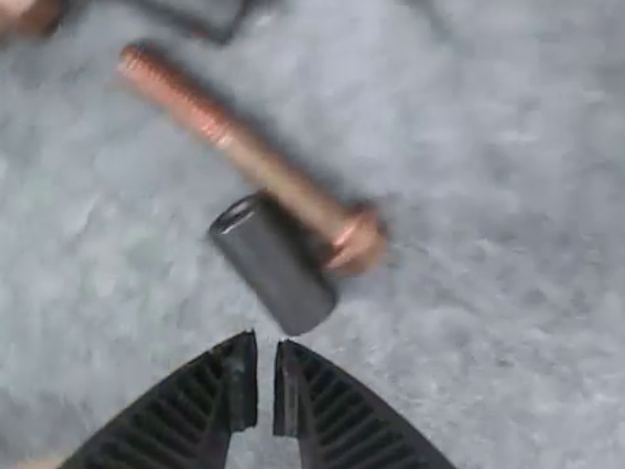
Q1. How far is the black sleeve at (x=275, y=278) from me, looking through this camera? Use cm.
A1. 14.8 cm.

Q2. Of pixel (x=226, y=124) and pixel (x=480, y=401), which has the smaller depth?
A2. Pixel (x=226, y=124).

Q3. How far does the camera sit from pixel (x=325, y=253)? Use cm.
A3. 15.3 cm.

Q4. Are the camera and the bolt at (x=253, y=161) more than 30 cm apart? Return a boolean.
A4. False

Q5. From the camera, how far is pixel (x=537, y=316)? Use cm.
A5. 16.7 cm.

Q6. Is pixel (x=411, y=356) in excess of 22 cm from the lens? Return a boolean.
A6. False

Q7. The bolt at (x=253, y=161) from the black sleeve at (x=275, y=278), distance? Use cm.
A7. 2.8 cm.

